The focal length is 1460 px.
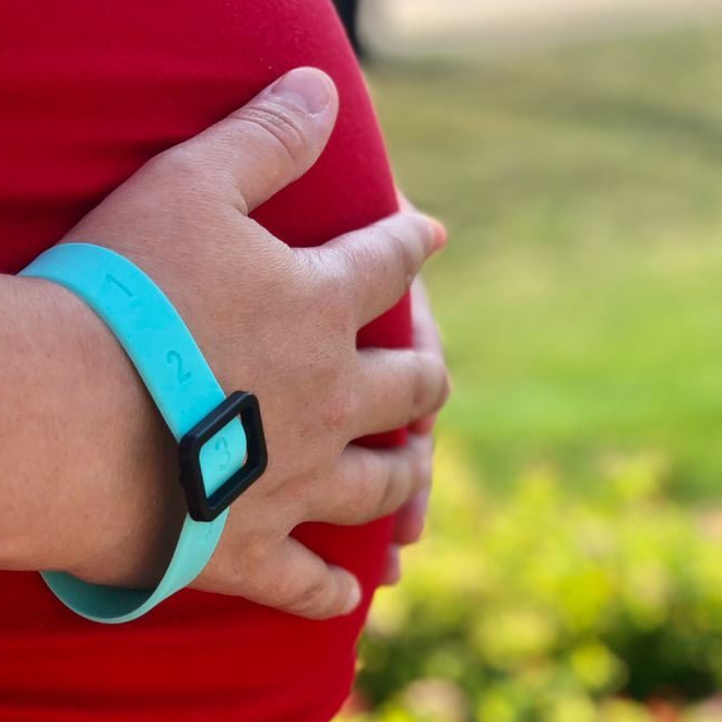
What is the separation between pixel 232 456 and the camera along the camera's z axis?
928 millimetres

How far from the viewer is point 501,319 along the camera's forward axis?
5.46 m

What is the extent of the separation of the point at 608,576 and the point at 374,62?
669cm

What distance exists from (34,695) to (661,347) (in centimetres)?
422

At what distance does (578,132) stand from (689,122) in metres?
0.66

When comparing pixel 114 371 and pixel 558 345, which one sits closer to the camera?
pixel 114 371

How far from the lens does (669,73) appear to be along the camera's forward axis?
9.10 meters

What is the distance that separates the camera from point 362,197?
46.9 inches

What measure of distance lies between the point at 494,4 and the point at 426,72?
2.12 metres

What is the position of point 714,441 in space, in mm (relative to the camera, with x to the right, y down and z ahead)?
(1040, 237, 4295)

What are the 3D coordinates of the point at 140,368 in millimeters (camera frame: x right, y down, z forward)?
(-135, 5, 896)

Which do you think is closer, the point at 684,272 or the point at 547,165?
the point at 684,272

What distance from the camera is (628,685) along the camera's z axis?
3195mm

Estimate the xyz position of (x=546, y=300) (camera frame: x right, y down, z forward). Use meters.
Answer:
(0.71, -0.23, 5.61)

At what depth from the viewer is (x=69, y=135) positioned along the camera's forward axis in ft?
3.19

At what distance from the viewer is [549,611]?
312cm

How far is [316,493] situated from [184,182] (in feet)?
0.79

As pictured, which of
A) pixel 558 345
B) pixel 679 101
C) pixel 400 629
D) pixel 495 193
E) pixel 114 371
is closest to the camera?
pixel 114 371

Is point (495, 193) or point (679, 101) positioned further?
point (679, 101)

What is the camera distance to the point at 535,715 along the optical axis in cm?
279

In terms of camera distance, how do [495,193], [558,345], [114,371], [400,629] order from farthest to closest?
[495,193] → [558,345] → [400,629] → [114,371]

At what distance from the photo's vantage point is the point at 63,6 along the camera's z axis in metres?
0.97

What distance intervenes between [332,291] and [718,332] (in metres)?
4.31
